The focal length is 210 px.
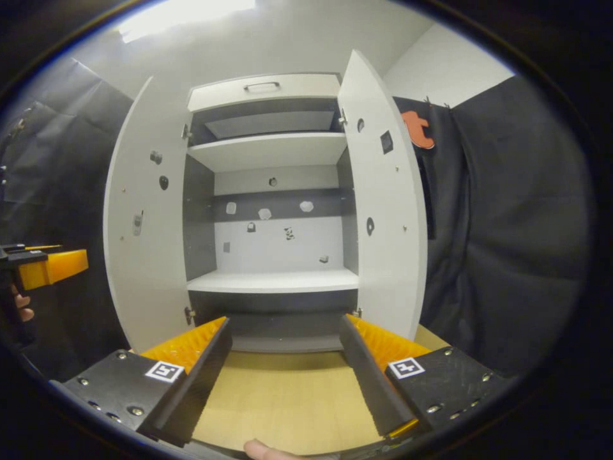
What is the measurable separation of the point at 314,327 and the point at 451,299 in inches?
33.61

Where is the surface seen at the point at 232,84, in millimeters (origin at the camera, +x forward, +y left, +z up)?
(491, 231, 565)

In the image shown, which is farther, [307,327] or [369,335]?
[307,327]

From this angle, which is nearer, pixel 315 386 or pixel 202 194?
pixel 315 386

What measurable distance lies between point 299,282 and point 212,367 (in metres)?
0.537

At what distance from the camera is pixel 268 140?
572 mm

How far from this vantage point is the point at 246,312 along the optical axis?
82.4 centimetres

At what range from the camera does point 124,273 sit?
28.8cm

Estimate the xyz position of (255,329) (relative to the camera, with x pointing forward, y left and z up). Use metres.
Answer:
(0.672, 0.183, -0.427)

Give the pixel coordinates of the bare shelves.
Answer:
[273, 280]

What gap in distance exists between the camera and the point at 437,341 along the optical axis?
22.45 inches

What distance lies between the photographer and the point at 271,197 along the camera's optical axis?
0.847 meters

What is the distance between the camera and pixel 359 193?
1.676 ft

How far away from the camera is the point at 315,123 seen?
0.756m

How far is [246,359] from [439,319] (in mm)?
1077

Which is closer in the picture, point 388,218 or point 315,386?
point 388,218

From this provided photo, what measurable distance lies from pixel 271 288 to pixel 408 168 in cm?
45.9

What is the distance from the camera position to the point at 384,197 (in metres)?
0.363
